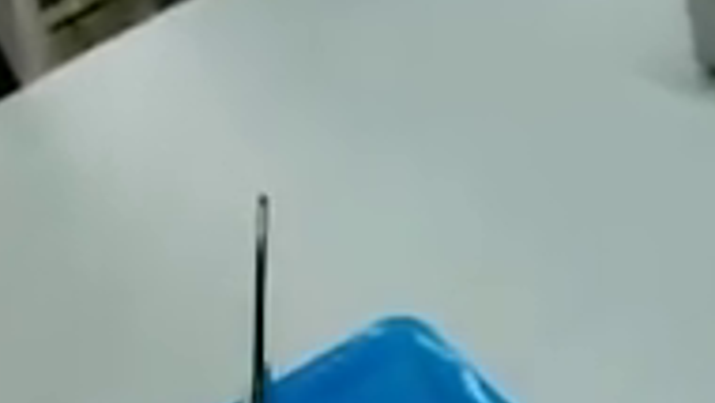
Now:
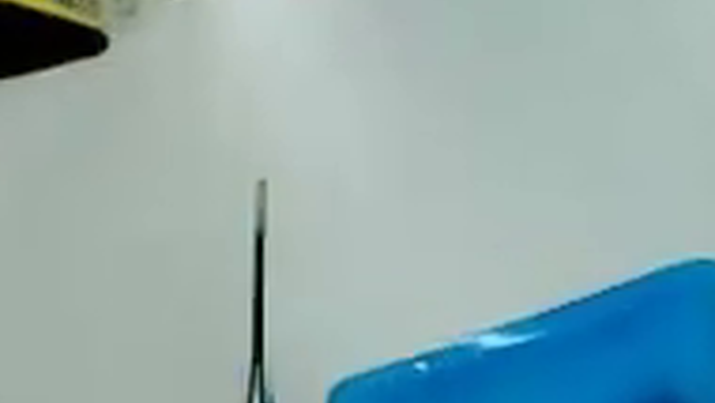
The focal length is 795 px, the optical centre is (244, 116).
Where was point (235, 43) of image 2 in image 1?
[52, 137]
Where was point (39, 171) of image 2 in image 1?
out of view
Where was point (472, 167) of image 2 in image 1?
[241, 232]
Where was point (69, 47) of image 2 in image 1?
out of view
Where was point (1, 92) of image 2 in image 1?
out of view
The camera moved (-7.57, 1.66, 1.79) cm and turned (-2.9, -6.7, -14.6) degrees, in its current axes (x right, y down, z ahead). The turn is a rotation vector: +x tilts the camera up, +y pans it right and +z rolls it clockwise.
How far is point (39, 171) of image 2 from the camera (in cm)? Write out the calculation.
Same point in image 1: out of view, so can't triangulate
Depth by eye: about 44.3 cm
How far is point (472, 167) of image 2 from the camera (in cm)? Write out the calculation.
Same point in image 1: (241, 232)
Lens distortion: too large to triangulate
Depth by eye: about 36.3 cm
